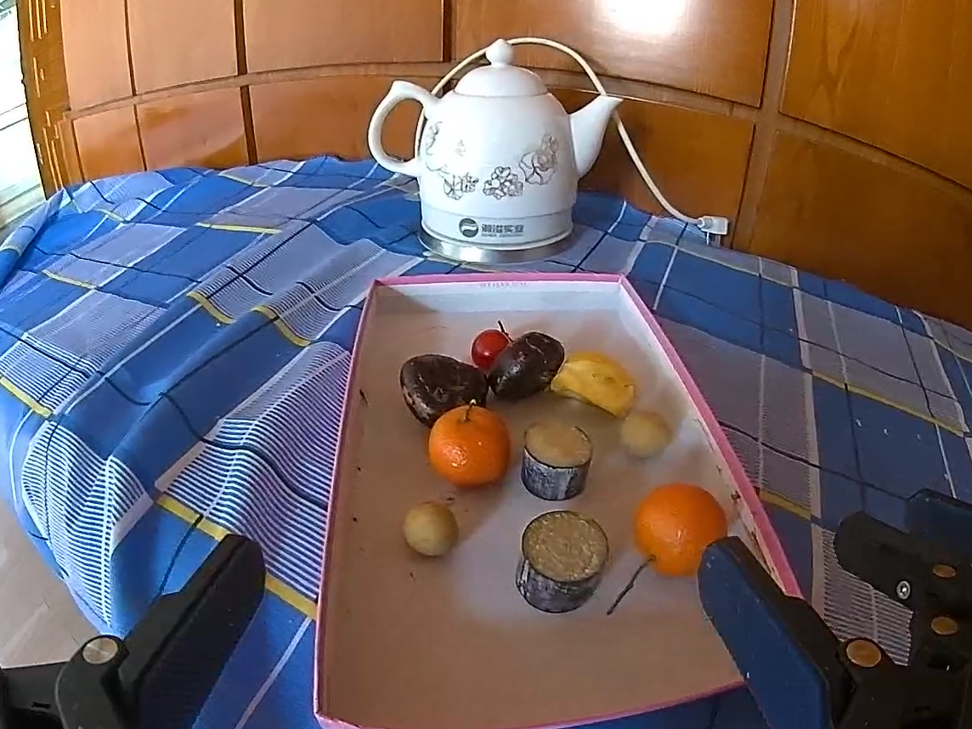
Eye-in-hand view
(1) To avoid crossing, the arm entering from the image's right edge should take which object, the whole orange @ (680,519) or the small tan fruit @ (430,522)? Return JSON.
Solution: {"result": "the whole orange"}
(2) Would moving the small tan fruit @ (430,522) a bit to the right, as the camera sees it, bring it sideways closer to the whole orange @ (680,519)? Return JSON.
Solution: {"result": "yes"}
